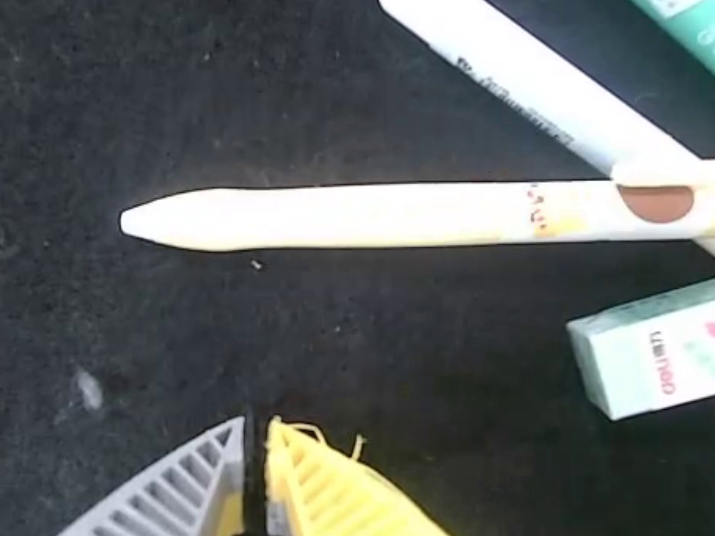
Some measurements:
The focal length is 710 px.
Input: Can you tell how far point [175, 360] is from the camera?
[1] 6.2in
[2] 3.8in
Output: 1
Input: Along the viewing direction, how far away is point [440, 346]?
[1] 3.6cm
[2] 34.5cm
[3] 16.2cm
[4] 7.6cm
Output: 3
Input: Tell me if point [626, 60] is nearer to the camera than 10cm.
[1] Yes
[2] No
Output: 2
